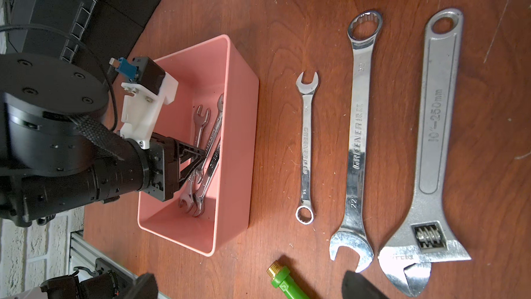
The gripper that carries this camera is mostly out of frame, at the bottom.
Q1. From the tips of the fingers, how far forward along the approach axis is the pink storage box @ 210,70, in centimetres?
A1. Approx. 26.4 centimetres.

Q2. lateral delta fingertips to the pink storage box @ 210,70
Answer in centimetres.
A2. Left by 6.6 centimetres.

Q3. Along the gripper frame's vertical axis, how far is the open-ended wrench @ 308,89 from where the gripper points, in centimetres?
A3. Up by 6.5 centimetres.

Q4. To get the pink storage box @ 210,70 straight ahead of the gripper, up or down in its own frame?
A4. Up.

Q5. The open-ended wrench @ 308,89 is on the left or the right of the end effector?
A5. Right.

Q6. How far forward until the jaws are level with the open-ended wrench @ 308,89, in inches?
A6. Approx. 8.0 inches.

